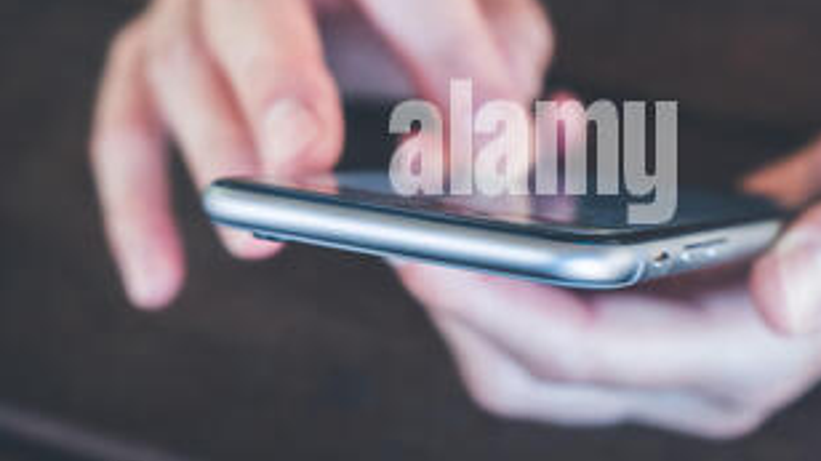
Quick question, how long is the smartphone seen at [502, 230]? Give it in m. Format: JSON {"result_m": 0.125}
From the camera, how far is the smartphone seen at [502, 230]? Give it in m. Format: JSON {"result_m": 0.370}
